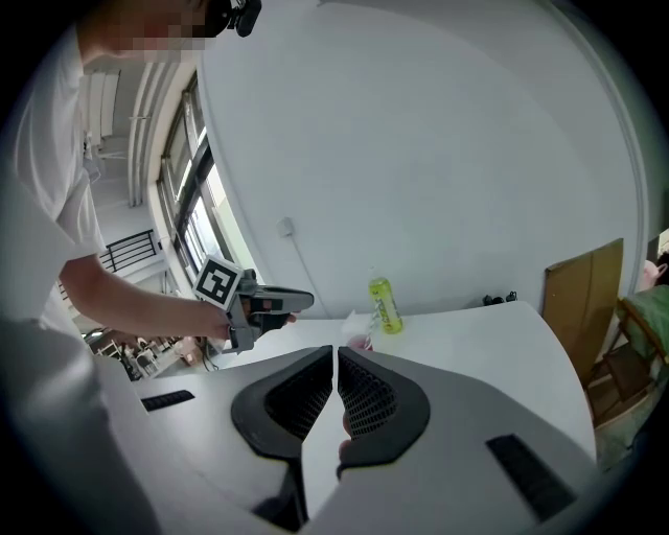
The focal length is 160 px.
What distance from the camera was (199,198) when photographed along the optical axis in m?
1.60

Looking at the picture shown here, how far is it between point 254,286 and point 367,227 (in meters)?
0.49

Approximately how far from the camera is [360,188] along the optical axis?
22.05 inches

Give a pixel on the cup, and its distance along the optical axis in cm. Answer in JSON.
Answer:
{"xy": [360, 340], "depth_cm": 40.9}

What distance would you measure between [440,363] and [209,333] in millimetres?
478

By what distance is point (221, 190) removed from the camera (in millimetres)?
1407

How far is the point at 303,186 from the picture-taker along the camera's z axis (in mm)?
653

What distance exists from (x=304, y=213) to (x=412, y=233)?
472mm

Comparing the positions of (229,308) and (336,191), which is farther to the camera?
(336,191)

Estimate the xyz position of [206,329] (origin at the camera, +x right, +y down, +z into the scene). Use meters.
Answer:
(-0.211, 0.100, 0.208)

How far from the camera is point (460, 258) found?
0.49 m

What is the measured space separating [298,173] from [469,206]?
693 mm

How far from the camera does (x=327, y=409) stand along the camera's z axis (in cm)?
30.7

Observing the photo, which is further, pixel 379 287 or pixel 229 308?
pixel 379 287

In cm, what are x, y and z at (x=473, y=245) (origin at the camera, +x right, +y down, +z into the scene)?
(48.9, -8.5, 45.4)

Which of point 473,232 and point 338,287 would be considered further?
point 338,287

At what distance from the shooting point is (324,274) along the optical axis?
2.558ft

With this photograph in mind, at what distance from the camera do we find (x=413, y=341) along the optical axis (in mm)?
405
